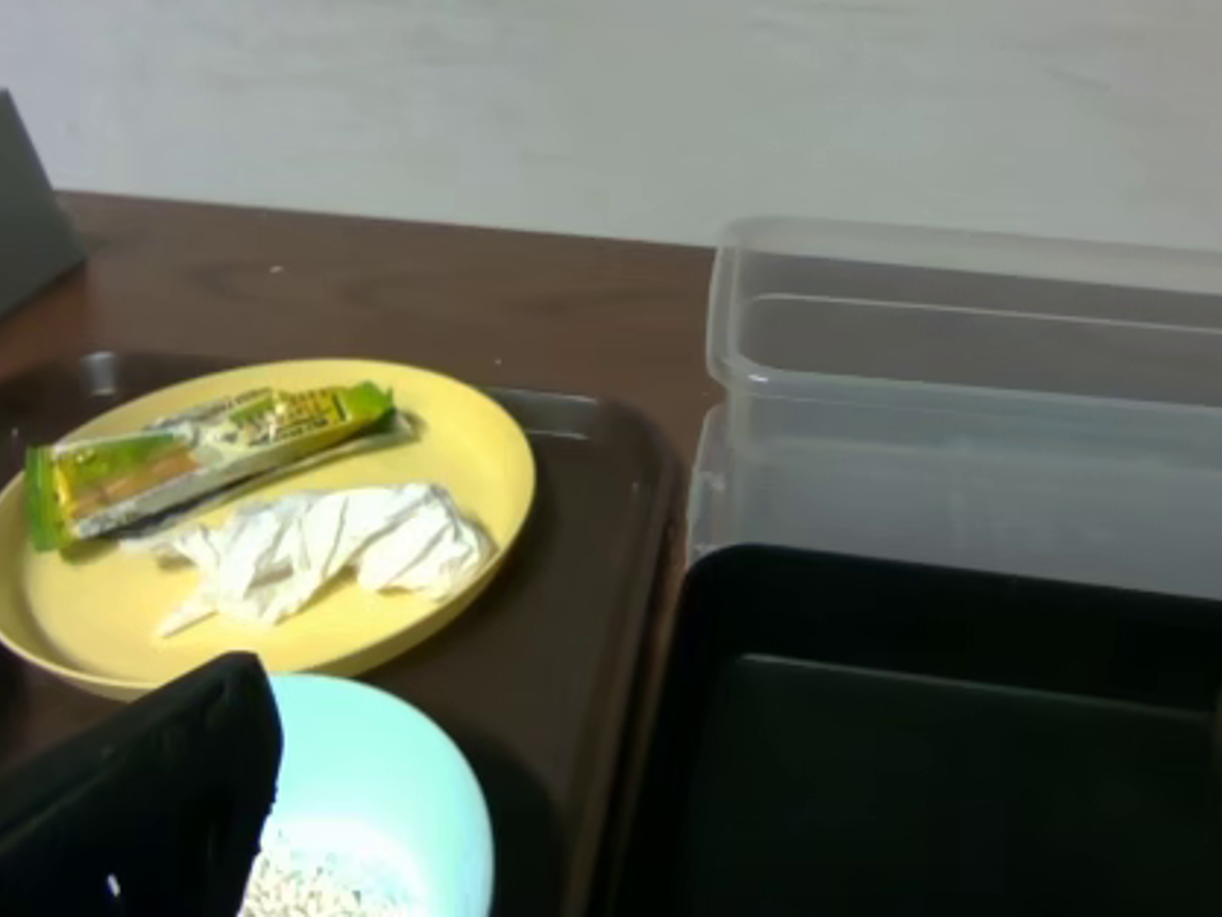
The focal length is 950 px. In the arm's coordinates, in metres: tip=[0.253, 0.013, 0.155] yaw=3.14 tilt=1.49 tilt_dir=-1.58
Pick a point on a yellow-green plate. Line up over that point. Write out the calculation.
Yellow-green plate: at (74, 607)
Spot straight below the gripper: below the picture
Gap right in the picture ≈ -0.209 m
Gap up in the picture ≈ 0.167 m
Picture right, in the arm's axes = (cos(yaw), sin(yaw)) = (cos(3.14), sin(3.14)) = (-1.000, 0.002)
Picture up, in the arm's axes = (-sin(yaw), cos(yaw)) = (-0.002, -1.000)
Move = gap right * picture right + gap up * picture up = -0.209 * (-1.000, 0.002) + 0.167 * (-0.002, -1.000) = (0.209, -0.167) m
Target = tip + move = (0.253, 0.013) + (0.209, -0.167) = (0.462, -0.154) m
Length of the move = sqrt(0.209^2 + (-0.167)^2) = 0.268 m
Lined up to begin with (within 0.02 m)? 0.268 >= 0.02, so no
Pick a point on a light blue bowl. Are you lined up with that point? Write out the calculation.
Light blue bowl: at (379, 795)
Spot straight below the gripper: below the picture
Gap right in the picture ≈ -0.082 m
Gap up in the picture ≈ 0.089 m
Picture right, in the arm's axes = (cos(yaw), sin(yaw)) = (cos(3.14), sin(3.14)) = (-1.000, 0.002)
Picture up, in the arm's axes = (-sin(yaw), cos(yaw)) = (-0.002, -1.000)
Move = gap right * picture right + gap up * picture up = -0.082 * (-1.000, 0.002) + 0.089 * (-0.002, -1.000) = (0.082, -0.089) m
Target = tip + move = (0.253, 0.013) + (0.082, -0.089) = (0.335, -0.076) m
Length of the move = sqrt(0.082^2 + (-0.089)^2) = 0.121 m
Lined up (within 0.02 m)? 0.121 >= 0.02, so no
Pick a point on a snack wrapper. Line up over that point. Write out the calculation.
Snack wrapper: at (106, 481)
Spot straight below the gripper: below the picture
Gap right in the picture ≈ -0.224 m
Gap up in the picture ≈ 0.218 m
Picture right, in the arm's axes = (cos(yaw), sin(yaw)) = (cos(3.14), sin(3.14)) = (-1.000, 0.002)
Picture up, in the arm's axes = (-sin(yaw), cos(yaw)) = (-0.002, -1.000)
Move = gap right * picture right + gap up * picture up = -0.224 * (-1.000, 0.002) + 0.218 * (-0.002, -1.000) = (0.224, -0.218) m
Target = tip + move = (0.253, 0.013) + (0.224, -0.218) = (0.477, -0.205) m
Length of the move = sqrt(0.224^2 + (-0.218)^2) = 0.313 m
Lined up to begin with (within 0.02 m)? 0.313 >= 0.02, so no
